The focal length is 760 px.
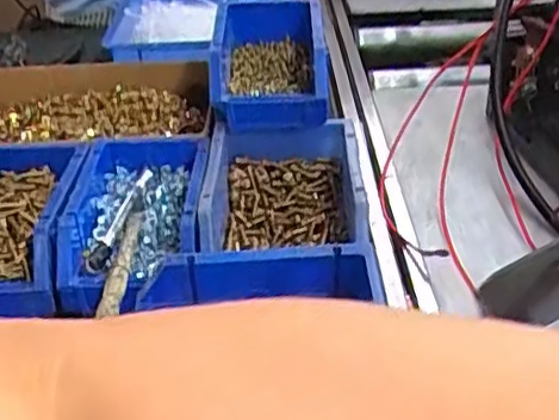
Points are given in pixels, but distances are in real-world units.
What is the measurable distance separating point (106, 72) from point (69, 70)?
0.131ft

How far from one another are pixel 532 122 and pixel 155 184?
407 millimetres

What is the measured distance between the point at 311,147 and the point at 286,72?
0.337 feet

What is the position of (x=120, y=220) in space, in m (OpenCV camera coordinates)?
(-0.125, 0.008, 0.594)

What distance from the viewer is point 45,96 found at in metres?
0.777

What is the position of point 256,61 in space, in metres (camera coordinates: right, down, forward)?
(-0.022, -0.147, 0.742)

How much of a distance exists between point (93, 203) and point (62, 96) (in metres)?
0.223

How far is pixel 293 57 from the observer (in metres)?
0.733

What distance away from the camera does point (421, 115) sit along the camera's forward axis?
83.0cm

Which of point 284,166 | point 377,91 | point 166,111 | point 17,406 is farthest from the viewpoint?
point 377,91

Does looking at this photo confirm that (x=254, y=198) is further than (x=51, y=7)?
No

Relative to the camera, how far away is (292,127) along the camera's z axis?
0.649m

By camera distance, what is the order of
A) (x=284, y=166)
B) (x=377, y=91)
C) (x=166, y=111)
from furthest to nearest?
(x=377, y=91)
(x=166, y=111)
(x=284, y=166)

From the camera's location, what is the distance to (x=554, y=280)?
0.717ft

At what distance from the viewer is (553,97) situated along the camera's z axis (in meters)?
0.798

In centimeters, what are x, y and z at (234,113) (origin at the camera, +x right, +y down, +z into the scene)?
(-3.8, -8.1, 63.3)

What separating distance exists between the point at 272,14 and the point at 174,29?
10.12 inches

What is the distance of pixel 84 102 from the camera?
770mm

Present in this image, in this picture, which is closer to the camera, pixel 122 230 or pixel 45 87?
pixel 122 230

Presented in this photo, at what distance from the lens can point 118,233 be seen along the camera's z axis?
586 millimetres

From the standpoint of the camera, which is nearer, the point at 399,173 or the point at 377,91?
the point at 399,173

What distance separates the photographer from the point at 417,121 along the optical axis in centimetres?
82.9

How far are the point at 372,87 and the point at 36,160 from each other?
18.80 inches
